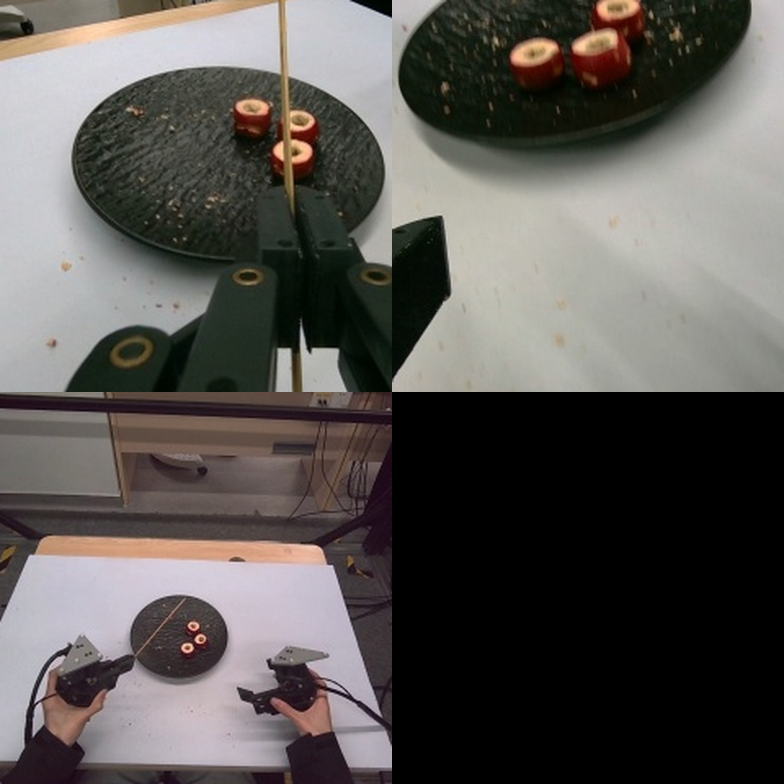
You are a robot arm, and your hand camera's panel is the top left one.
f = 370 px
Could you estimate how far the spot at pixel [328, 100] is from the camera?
29.2 cm
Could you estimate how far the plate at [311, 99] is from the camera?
29.7 cm
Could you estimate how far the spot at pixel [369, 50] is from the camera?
41.6 cm
